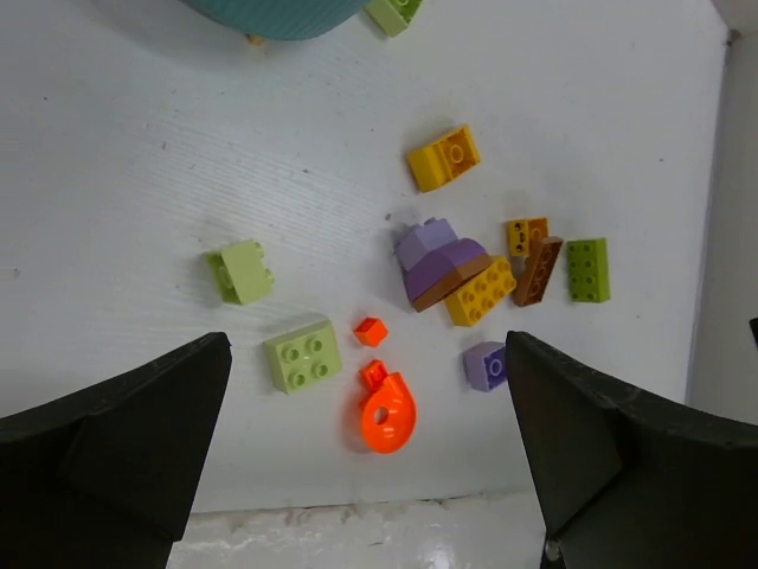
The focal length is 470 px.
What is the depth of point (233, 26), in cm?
25.2
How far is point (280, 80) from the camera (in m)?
0.287
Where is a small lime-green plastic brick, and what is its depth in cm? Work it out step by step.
Position in the image: (303, 356)
Opposite edges: (271, 369), (336, 347)
Size in pixels = √((336 − 271)² + (369 − 347)²) = 69 px
Physical size ≈ 4.2 cm
Depth = focal length × physical size / size in pixels = 470 × 4.2 / 69 = 28.6 cm
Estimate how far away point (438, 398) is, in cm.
37.4
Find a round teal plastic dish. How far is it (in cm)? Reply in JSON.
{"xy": [267, 18], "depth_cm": 23.8}
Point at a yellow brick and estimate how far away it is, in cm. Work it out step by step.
Position in the image: (477, 296)
Opposite edges: (453, 318), (510, 268)
Size in pixels = √((510 − 453)² + (318 − 268)²) = 76 px
Physical size ≈ 6.5 cm
Depth = focal length × physical size / size in pixels = 470 × 6.5 / 76 = 40.2 cm
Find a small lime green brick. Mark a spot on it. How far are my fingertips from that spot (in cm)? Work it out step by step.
Where the fingertips would meet: at (364, 341), depth ≈ 14.9 cm
Small lime green brick: at (245, 281), depth ≈ 24.7 cm
Forward = object depth − fingertip depth = 24.7 − 14.9 = 9.8 cm
Right of the fingertips ≈ -6.7 cm
Down from the fingertips ≈ -2.1 cm
Straight-line distance = √(forward² + right² + down²) = √(9.8² + (-6.7)² + (-2.1)²) = 12.1 cm
